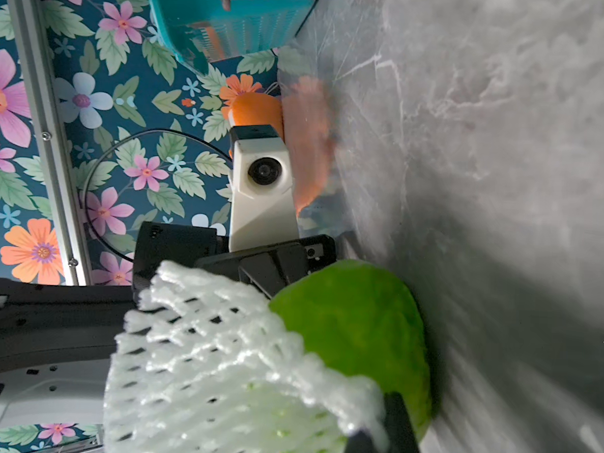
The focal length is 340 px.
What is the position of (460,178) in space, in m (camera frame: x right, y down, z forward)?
(0.049, -0.014, 0.097)

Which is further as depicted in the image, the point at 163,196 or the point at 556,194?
the point at 163,196

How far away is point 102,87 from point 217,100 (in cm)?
19.2

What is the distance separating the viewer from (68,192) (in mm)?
705

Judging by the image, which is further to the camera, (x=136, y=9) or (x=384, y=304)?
(x=136, y=9)

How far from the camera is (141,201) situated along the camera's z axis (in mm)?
760

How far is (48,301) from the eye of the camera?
0.345 m

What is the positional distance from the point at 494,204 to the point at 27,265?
86.2cm

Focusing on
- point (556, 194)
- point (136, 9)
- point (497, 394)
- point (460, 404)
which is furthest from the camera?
point (136, 9)

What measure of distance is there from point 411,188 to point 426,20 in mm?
56

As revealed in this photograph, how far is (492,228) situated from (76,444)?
3.297ft

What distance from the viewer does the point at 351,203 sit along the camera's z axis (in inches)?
8.80

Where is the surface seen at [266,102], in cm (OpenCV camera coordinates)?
(-6.0, -22.0, 67.0)

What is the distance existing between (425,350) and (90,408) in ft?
1.218

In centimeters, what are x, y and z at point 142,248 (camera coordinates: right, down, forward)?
(-12.9, 1.6, 32.1)

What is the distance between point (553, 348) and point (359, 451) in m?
0.048

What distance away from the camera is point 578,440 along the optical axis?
0.063 metres

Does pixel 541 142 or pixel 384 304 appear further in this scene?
pixel 384 304

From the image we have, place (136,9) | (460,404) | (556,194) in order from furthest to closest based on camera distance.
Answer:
(136,9)
(460,404)
(556,194)

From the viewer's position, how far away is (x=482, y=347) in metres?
0.095

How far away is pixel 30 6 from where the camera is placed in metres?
0.633

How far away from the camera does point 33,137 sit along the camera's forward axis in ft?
2.312

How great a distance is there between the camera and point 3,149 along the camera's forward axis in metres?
0.701
